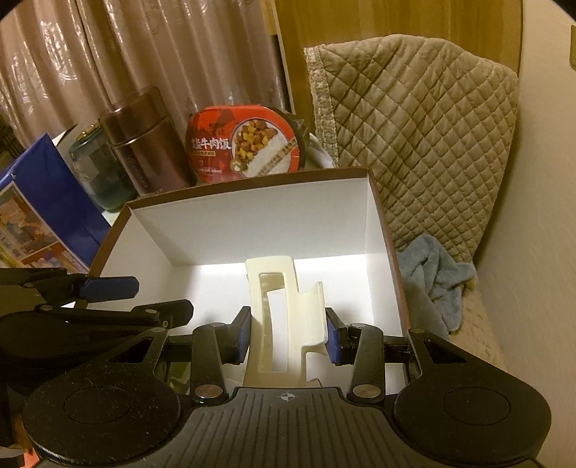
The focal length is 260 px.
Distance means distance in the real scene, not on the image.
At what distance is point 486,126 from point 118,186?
0.697 m

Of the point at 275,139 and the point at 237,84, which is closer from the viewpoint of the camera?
the point at 275,139

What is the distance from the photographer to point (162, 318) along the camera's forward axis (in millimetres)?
155

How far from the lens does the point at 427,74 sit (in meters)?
0.319

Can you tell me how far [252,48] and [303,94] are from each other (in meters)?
0.902

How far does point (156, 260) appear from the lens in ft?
0.966

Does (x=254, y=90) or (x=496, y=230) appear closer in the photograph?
(x=496, y=230)

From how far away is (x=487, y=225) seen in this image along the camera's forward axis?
60.2 cm

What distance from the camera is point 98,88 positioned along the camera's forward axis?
94.6 cm

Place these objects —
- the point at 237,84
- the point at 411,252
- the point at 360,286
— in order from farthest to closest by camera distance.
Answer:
the point at 237,84, the point at 411,252, the point at 360,286

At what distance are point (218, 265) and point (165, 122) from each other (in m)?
0.236

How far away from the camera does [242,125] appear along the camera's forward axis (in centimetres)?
34.1

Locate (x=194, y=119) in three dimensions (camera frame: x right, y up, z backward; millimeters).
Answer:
(-144, 203, -370)

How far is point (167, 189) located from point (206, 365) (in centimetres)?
39.8

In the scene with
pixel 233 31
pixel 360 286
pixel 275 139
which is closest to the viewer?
pixel 360 286

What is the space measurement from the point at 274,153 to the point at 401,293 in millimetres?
266

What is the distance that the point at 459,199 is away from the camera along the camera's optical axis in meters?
0.475

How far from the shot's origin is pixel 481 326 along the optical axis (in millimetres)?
494

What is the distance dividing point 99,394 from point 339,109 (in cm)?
42.9

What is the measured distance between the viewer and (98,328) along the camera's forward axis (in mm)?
97

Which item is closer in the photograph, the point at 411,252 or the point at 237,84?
the point at 411,252

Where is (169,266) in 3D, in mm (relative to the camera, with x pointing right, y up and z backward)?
(-150, -22, -321)

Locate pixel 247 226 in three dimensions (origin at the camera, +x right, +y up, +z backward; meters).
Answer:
(-0.039, 0.023, -0.268)
